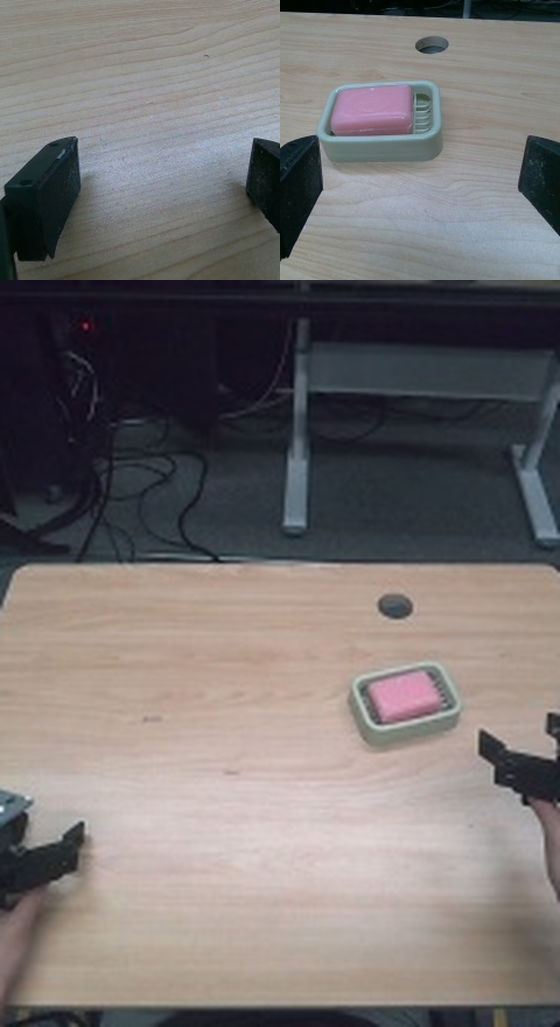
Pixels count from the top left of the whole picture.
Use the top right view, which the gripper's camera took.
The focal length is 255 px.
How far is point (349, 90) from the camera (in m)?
0.264
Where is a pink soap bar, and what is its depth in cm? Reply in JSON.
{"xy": [371, 109], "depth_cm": 24.1}
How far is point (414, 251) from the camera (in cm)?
19.7
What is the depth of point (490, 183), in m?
0.227
